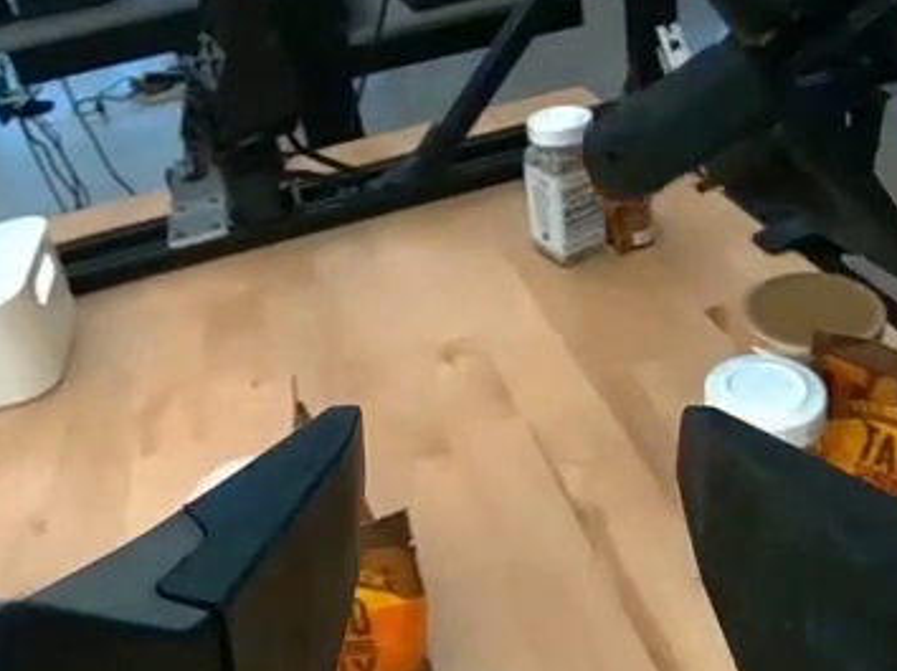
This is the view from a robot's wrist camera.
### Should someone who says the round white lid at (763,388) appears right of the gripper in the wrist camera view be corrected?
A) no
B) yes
A) no

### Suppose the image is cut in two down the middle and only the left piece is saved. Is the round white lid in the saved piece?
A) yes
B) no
B) no

